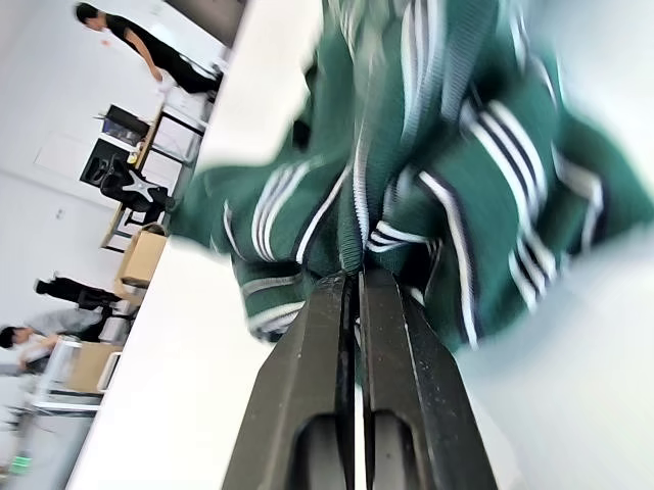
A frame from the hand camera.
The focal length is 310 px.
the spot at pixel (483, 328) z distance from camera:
90 mm
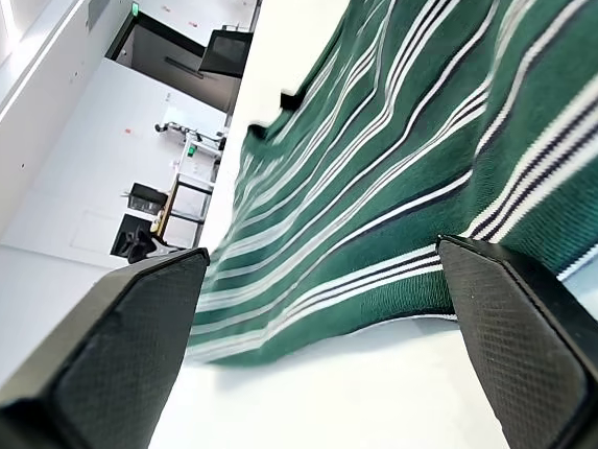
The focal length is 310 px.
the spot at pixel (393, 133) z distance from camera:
153 mm
